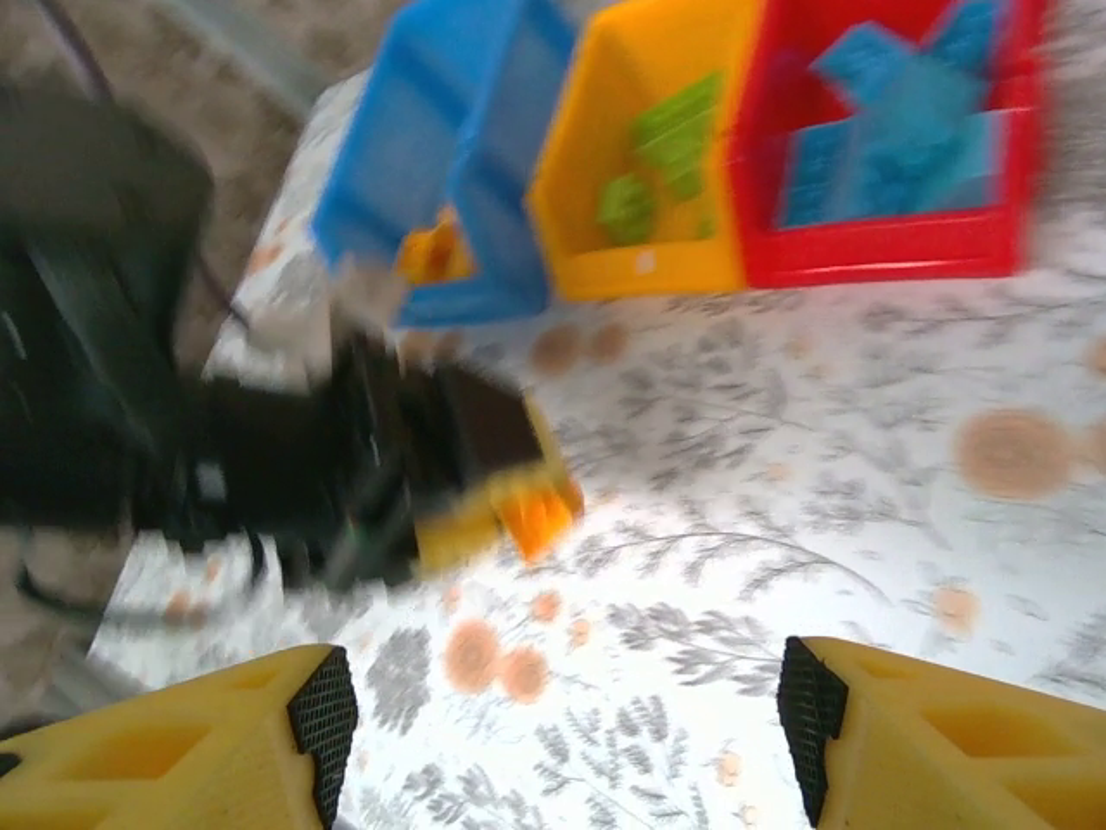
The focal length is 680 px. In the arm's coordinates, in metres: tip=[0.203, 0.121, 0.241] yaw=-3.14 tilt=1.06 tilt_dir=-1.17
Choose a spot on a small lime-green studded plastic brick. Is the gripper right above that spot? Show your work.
Small lime-green studded plastic brick: pixel (628, 208)
Where the gripper would land: (902, 734)
Error right in the image ≈ -0.079 m
Error up in the image ≈ 0.293 m
Image right, in the arm's axes = (cos(yaw), sin(yaw)) = (cos(-3.14), sin(-3.14)) = (-1.000, -0.002)
Image up, in the arm's axes = (-sin(yaw), cos(yaw)) = (0.002, -1.000)
Move = error right × image right + error up × image up = -0.079 × (-1.000, -0.002) + 0.293 × (0.002, -1.000) = (0.080, -0.293) m
New position = tip + move = (0.203, 0.121) + (0.080, -0.293) = (0.283, -0.172) m
Distance to move = √(0.080² + (-0.293)²) = 0.304 m
Lined up (within 0.02 m)? 0.304 ≥ 0.02, so no
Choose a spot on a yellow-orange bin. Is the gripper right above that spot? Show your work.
Yellow-orange bin: pixel (643, 51)
Where the gripper would land: (902, 734)
Error right in the image ≈ -0.047 m
Error up in the image ≈ 0.396 m
Image right, in the arm's axes = (cos(yaw), sin(yaw)) = (cos(-3.14), sin(-3.14)) = (-1.000, -0.002)
Image up, in the arm's axes = (-sin(yaw), cos(yaw)) = (0.002, -1.000)
Move = error right × image right + error up × image up = -0.047 × (-1.000, -0.002) + 0.396 × (0.002, -1.000) = (0.048, -0.396) m
New position = tip + move = (0.203, 0.121) + (0.048, -0.396) = (0.251, -0.275) m
Distance to move = √(0.048² + (-0.396)²) = 0.399 m
Lined up (within 0.02 m)? 0.399 ≥ 0.02, so no
